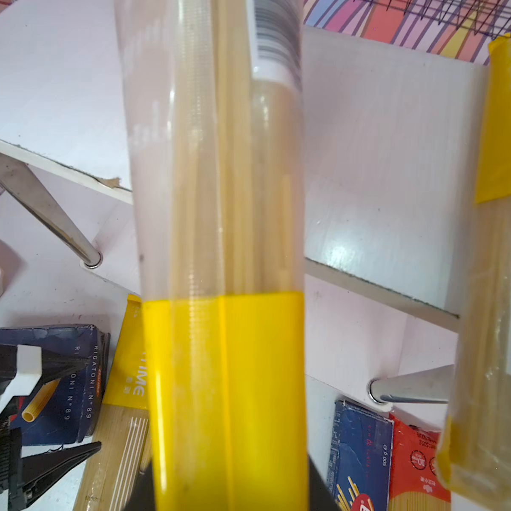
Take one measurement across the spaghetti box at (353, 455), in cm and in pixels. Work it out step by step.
Real size ~ 7.8 cm
Opposite edges: (330, 454), (391, 459)
Size in the image = sqrt((391 - 330)**2 + (459 - 454)**2) = 61 px
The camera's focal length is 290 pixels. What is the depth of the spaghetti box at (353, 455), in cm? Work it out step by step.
Distance = focal length * real size / size in the image = 290 * 7.8 / 61 = 37.1 cm
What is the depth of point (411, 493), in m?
0.368
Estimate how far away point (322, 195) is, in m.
0.168
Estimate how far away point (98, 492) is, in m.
0.368
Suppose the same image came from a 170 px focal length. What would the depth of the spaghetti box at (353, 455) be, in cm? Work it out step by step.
Distance = focal length * real size / size in the image = 170 * 7.8 / 61 = 21.7 cm
